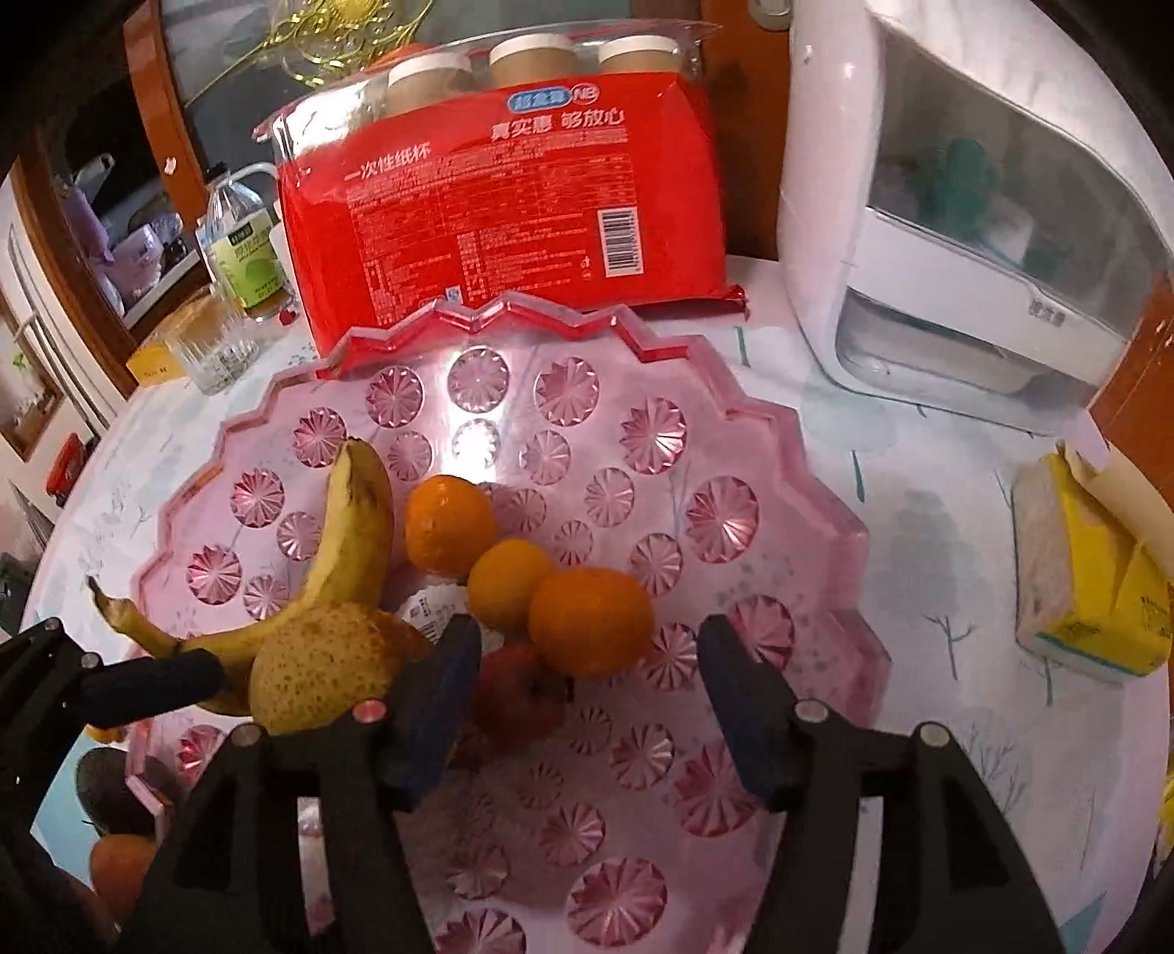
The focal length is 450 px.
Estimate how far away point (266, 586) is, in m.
0.163
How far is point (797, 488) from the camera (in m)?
0.124
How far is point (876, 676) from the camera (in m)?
0.085
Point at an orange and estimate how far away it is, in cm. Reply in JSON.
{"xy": [593, 621], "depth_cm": 12.6}
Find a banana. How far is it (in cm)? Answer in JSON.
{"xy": [348, 568], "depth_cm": 15.4}
